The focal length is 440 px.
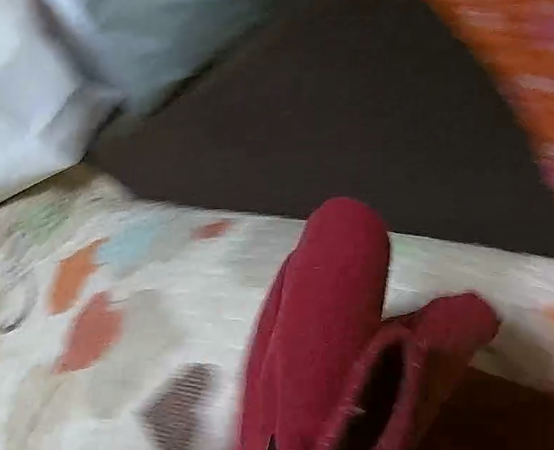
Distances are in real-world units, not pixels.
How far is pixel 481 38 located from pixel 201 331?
0.992 ft

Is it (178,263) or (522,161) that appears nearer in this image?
(522,161)

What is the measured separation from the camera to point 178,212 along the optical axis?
535 mm

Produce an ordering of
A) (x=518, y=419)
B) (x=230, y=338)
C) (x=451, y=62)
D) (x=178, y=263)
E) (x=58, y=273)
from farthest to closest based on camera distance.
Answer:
(x=58, y=273), (x=178, y=263), (x=230, y=338), (x=451, y=62), (x=518, y=419)

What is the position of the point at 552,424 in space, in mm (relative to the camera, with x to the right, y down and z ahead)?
(145, 97, 179)

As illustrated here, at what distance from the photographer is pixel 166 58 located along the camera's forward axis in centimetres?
45.9

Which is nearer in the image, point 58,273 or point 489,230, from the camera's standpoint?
point 489,230

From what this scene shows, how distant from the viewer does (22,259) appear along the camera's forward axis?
0.62 meters

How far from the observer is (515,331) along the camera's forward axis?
9.29 inches

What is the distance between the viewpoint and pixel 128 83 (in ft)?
1.67

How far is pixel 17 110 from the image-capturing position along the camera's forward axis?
0.58m

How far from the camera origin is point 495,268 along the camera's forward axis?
290mm

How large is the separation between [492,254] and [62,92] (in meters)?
0.63

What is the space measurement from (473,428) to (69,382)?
1.173 feet

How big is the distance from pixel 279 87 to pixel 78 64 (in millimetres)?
473

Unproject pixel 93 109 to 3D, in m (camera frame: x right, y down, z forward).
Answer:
(-0.294, -0.201, 0.657)

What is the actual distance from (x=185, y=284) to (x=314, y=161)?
0.16 meters

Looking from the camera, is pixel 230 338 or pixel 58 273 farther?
pixel 58 273

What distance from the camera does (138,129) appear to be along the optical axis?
546 millimetres

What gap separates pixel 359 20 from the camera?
0.970 ft

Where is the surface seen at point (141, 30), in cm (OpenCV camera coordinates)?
(-15.6, -23.1, 45.6)

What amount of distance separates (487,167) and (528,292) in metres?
0.10

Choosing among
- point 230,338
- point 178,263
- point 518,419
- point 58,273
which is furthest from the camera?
point 58,273
